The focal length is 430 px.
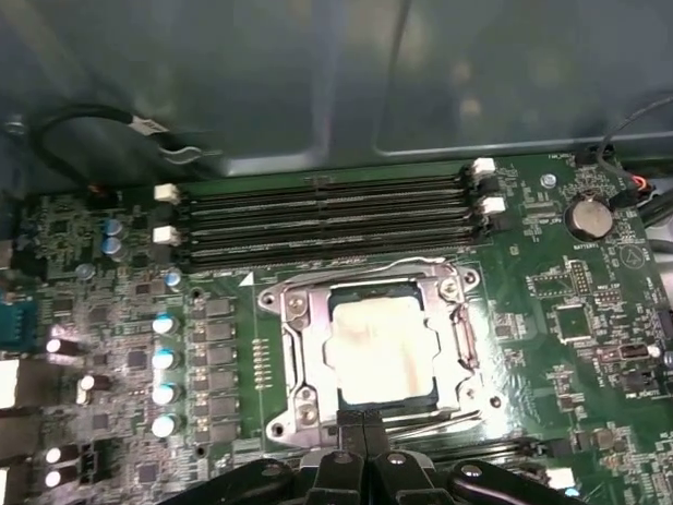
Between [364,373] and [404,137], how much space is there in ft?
0.35

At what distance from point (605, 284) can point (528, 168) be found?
0.07 m

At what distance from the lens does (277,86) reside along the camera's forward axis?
161 mm

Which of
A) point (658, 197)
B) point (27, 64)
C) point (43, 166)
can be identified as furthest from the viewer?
point (658, 197)

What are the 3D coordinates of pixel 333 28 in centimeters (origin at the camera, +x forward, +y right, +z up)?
(13.7, -0.1, 7.1)

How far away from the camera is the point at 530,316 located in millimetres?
200

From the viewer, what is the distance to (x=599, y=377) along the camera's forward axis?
193 mm

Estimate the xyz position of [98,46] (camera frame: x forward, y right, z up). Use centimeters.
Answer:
(13.4, -7.4, 6.4)

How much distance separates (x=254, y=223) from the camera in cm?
20.4

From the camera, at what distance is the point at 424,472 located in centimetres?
10.2

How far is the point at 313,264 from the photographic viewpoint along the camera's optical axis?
202 millimetres

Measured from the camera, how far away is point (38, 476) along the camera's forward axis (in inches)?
6.63

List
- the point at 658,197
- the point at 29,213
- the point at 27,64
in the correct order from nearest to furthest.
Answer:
the point at 27,64, the point at 29,213, the point at 658,197

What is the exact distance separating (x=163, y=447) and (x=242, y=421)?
0.03 metres

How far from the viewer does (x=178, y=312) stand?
0.630 feet

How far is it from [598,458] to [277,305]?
153mm

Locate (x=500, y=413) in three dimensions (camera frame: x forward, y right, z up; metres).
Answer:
(0.185, 0.071, -0.070)

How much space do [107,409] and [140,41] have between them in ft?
0.47

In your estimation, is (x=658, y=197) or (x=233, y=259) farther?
(x=658, y=197)

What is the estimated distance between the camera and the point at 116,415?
17.8cm

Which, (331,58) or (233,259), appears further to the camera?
(233,259)

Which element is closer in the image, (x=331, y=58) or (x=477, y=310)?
(x=331, y=58)

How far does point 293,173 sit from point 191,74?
7.5cm
